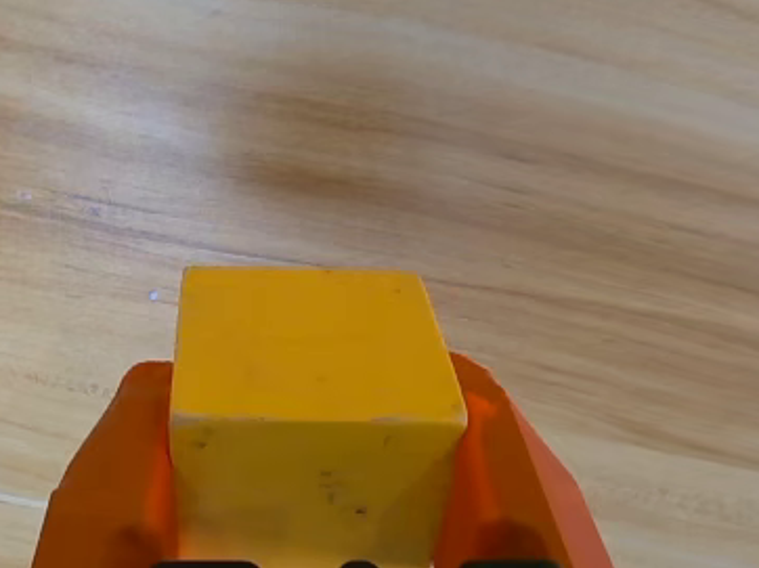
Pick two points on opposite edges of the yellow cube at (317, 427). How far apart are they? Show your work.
Physical size ≈ 4.0 cm
Edge pixels: (170, 427), (466, 427)
Apparent size = 466 − 170 = 296 px
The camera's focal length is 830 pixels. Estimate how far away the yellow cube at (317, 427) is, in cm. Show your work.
Distance from the camera = focal length × physical size ÷ apparent size = 830 × 4.0 ÷ 296 = 11.2 cm
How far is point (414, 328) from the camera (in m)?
0.128
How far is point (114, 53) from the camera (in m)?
0.205
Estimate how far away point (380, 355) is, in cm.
12.2
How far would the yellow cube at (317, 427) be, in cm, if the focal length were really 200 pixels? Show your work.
Distance from the camera = focal length × physical size ÷ apparent size = 200 × 4.0 ÷ 296 = 2.7 cm
